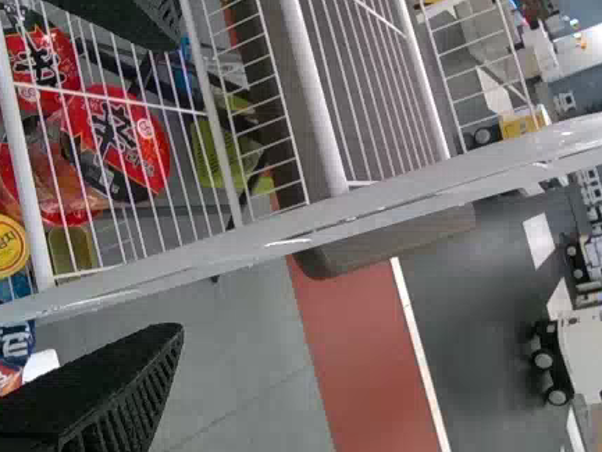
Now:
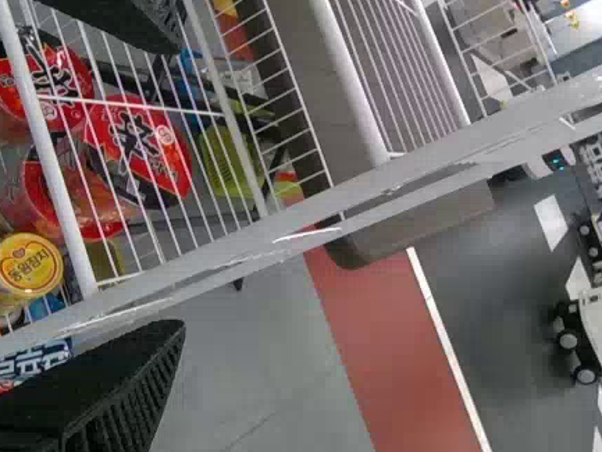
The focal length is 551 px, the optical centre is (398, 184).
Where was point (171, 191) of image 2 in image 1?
[144, 185]
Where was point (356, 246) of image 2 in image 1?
[327, 258]
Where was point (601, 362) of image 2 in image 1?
[573, 384]
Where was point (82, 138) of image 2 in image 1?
[59, 126]
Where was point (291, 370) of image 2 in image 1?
[259, 367]
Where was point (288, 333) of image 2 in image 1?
[261, 329]
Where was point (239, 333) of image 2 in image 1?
[211, 325]
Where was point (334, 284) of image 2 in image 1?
[312, 286]
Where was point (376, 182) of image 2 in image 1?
[332, 212]
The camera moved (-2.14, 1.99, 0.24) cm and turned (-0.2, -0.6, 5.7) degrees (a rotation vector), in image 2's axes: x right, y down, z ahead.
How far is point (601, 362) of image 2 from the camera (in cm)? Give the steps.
In image 1: (573, 384)
Lens distortion: small
Corrected for the turn = (573, 384) rotated by (0.2, 0.6, -5.7) degrees = (598, 364)
Shift in x = 598 - 601 = -3 px, too small to triangulate
Depth by eye ≈ 451.0 cm
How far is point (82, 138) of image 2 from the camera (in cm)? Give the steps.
In image 1: (59, 126)
Lens distortion: small
Corrected for the turn = (59, 126) rotated by (0.2, 0.6, -5.7) degrees = (63, 158)
Shift in y = 158 - 138 = 20 px
Pixels from centre = 158 - 184 = -26 px
Depth = (focal length × move down - pixels from centre × move ahead) / shift = (551 × 1.99 - (-26) × 0.24) / 20 = (1096.49 - (-6.24)) / 20 = 1102.73 / 20 = 55.1 cm
